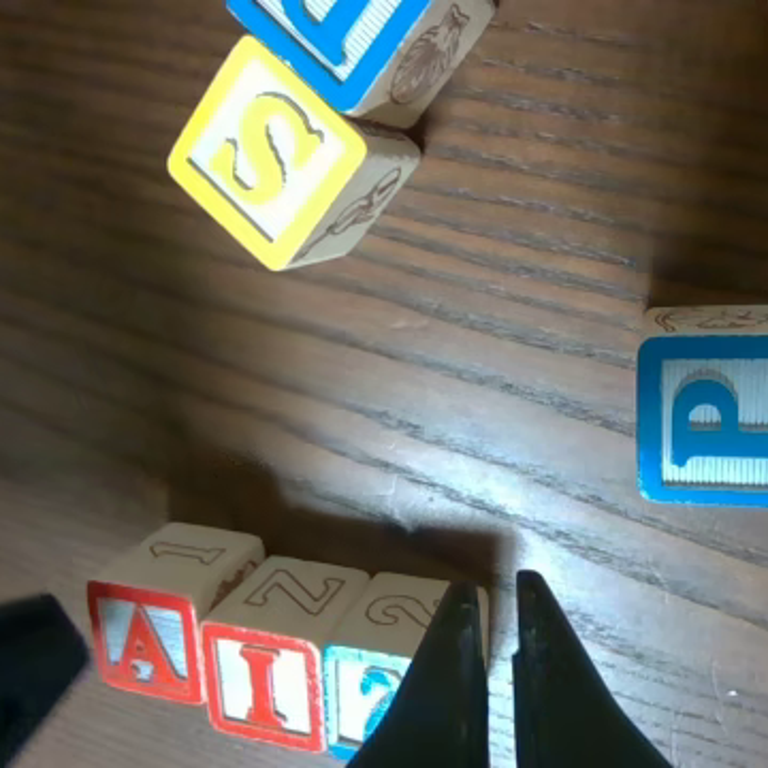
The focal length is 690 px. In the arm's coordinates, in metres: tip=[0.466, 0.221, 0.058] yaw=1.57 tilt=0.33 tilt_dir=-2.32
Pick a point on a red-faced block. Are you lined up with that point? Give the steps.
Red-faced block: pixel (272, 626)
Where the gripper would land: (545, 479)
Gap right in the picture ≈ -0.056 m
Gap up in the picture ≈ -0.031 m
Picture right, in the arm's axes = (cos(yaw), sin(yaw)) = (cos(1.57), sin(1.57)) = (0.001, 1.000)
Picture up, in the arm's axes = (-sin(yaw), cos(yaw)) = (-1.000, 0.001)
Move = gap right × picture right + gap up × picture up = -0.056 × (0.001, 1.000) + (-0.031) × (-1.000, 0.001) = (0.031, -0.056) m
Target = tip + move = (0.466, 0.221) + (0.031, -0.056) = (0.497, 0.165) m
Length of the move = √(0.031² + (-0.056)²) = 0.064 m
Lined up (within 0.02 m)? 0.064 ≥ 0.02, so no
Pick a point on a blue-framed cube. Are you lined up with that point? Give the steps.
Blue-framed cube: pixel (376, 52)
Where the gripper would land: (545, 479)
Gap right in the picture ≈ -0.024 m
Gap up in the picture ≈ 0.083 m
Picture right, in the arm's axes = (cos(yaw), sin(yaw)) = (cos(1.57), sin(1.57)) = (0.001, 1.000)
Picture up, in the arm's axes = (-sin(yaw), cos(yaw)) = (-1.000, 0.001)
Move = gap right × picture right + gap up × picture up = -0.024 × (0.001, 1.000) + 0.083 × (-1.000, 0.001) = (-0.083, -0.024) m
Target = tip + move = (0.466, 0.221) + (-0.083, -0.024) = (0.383, 0.197) m
Length of the move = √((-0.083)² + (-0.024)²) = 0.086 m
Lined up (within 0.02 m)? 0.086 ≥ 0.02, so no
